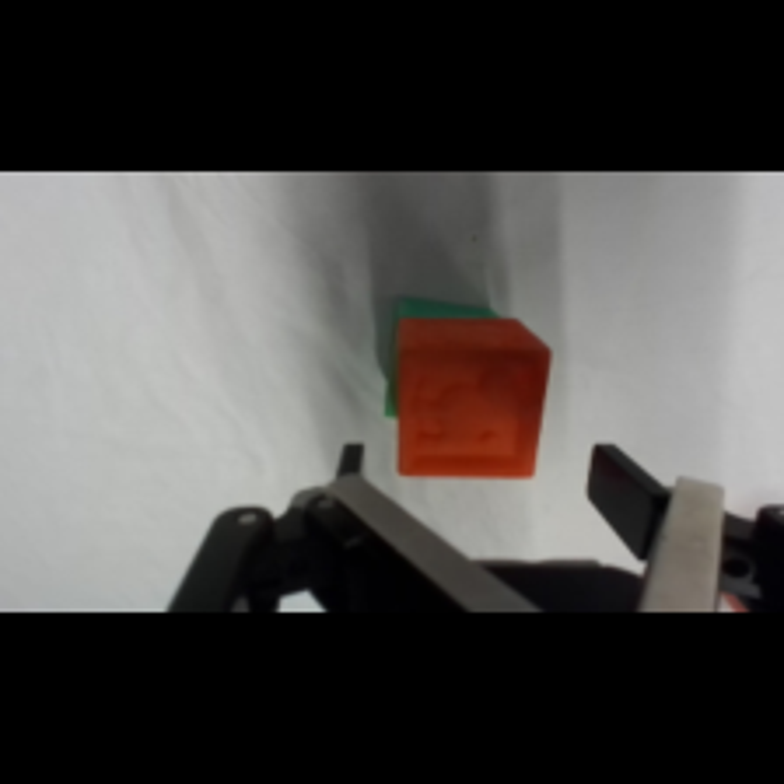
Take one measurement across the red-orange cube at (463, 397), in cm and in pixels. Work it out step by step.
True size ≈ 5.6 cm
Endpoints: (400, 397), (544, 397)
Apparent size = 544 - 400 = 144 px
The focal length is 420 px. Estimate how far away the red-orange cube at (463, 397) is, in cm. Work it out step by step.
Distance = focal length * true size / apparent size = 420 * 5.6 / 144 = 16.3 cm
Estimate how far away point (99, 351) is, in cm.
26.3
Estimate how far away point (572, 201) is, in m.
0.232
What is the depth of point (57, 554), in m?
0.320
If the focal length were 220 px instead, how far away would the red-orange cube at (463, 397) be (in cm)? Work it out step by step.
Distance = focal length * true size / apparent size = 220 * 5.6 / 144 = 8.6 cm
